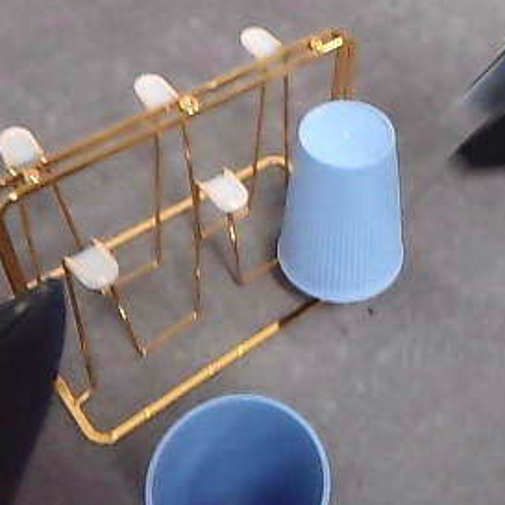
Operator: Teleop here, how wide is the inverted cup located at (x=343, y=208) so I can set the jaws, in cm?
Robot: About 7.1 centimetres
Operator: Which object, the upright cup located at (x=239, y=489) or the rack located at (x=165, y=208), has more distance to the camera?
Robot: The rack
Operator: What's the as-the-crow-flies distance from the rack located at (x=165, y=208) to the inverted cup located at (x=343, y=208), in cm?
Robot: About 19.4 centimetres
